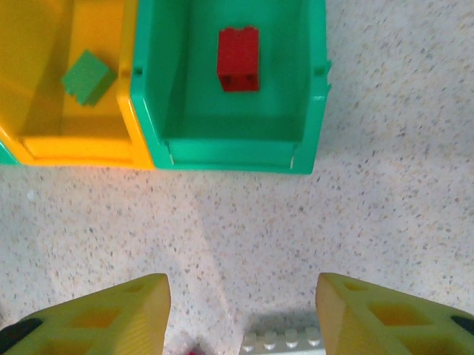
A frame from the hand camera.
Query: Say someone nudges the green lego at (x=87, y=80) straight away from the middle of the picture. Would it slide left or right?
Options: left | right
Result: left
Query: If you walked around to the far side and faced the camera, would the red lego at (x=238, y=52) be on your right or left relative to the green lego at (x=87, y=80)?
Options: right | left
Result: left
